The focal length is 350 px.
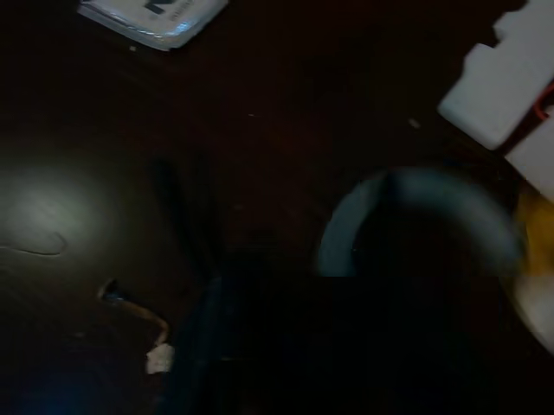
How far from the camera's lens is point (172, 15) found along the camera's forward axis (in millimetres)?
139

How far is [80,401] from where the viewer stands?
0.097 meters

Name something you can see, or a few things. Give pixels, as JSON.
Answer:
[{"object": "grey curved clip", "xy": [428, 187]}]

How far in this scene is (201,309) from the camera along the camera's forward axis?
2.80 inches

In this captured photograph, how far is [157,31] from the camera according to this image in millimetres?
136

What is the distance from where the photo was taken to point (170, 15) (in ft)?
0.456

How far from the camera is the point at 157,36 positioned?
0.136 metres

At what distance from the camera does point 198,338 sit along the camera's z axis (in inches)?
2.56
